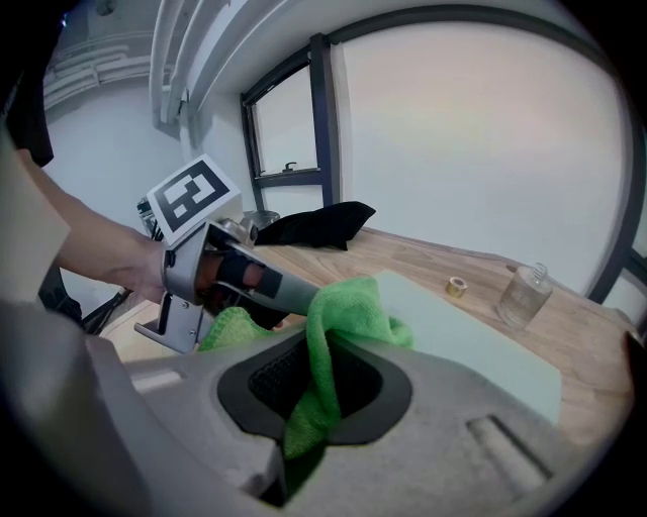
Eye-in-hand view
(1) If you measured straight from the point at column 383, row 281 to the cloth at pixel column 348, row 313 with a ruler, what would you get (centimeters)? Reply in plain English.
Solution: It comes to 9.2 centimetres.
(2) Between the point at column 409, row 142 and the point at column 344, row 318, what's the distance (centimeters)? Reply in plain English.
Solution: About 82.7 centimetres.
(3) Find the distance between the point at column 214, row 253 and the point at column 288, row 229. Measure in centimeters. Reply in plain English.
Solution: Around 28.6 centimetres.
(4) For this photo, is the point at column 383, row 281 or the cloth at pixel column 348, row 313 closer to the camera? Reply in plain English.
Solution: The cloth at pixel column 348, row 313 is closer to the camera.
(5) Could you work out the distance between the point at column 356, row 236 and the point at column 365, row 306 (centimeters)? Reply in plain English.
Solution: Straight line: 33.9 centimetres.
